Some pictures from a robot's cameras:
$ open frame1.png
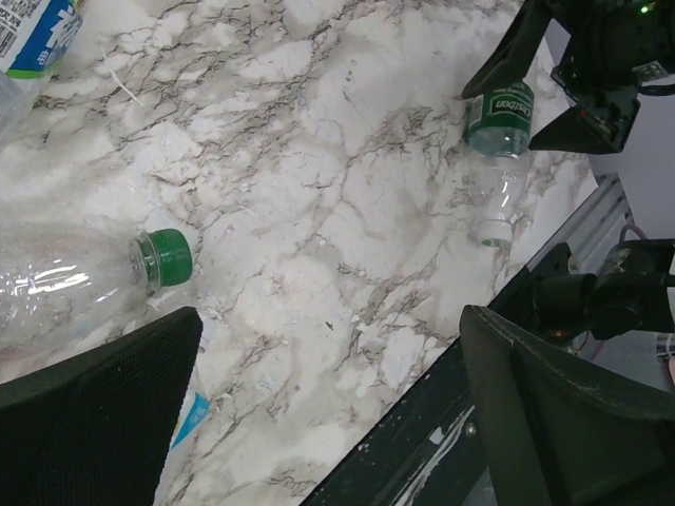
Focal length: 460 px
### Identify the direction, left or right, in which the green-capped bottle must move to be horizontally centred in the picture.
right

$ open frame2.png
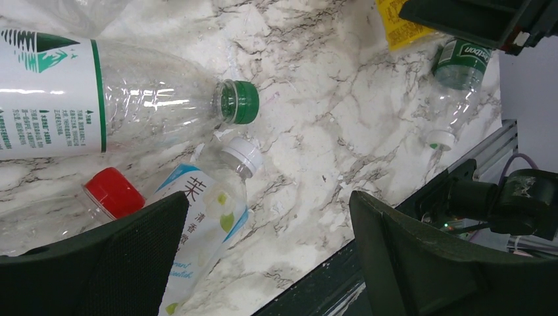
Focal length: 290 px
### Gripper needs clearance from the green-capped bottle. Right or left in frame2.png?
left

